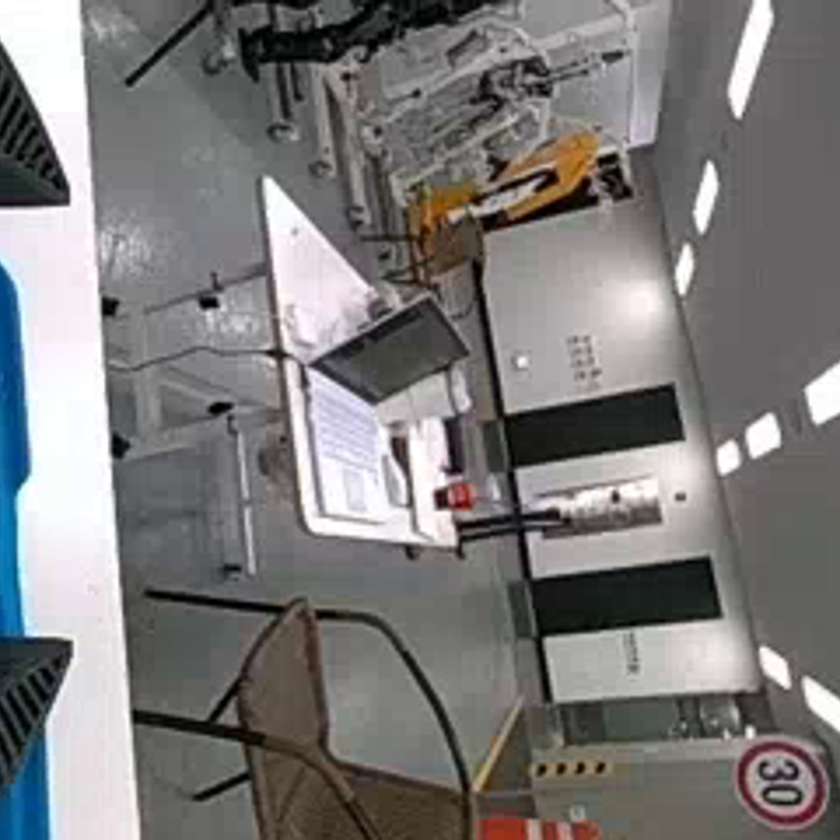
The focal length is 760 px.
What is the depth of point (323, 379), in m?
1.287
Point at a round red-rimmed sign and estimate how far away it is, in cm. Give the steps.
Location: (782, 785)
Opposite edges: (736, 785), (827, 785)
Apparent size = 827 - 736 = 91 px
Actual size: about 46.2 cm
Distance from the camera = focal length * actual size / apparent size = 760 * 46.2 / 91 = 385.8 cm
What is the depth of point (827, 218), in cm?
450.7
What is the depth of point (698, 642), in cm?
865.7
